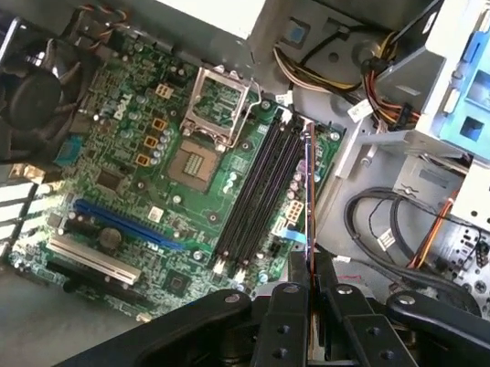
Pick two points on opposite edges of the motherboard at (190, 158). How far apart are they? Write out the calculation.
Actual size ≈ 24.6 cm
Edges: (129, 314), (225, 72)
Size in pixels = √((225 − 129)² + (314 − 72)²) = 260 px
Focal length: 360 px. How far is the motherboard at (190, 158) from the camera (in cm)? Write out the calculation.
Distance = focal length × actual size ÷ size in pixels = 360 × 24.6 ÷ 260 = 34.1 cm
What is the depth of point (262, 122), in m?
0.343
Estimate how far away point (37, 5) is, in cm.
23.7
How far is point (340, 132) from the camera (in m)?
0.346
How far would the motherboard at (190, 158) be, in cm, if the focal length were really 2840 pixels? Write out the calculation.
Distance = focal length × actual size ÷ size in pixels = 2840 × 24.6 ÷ 260 = 268.7 cm
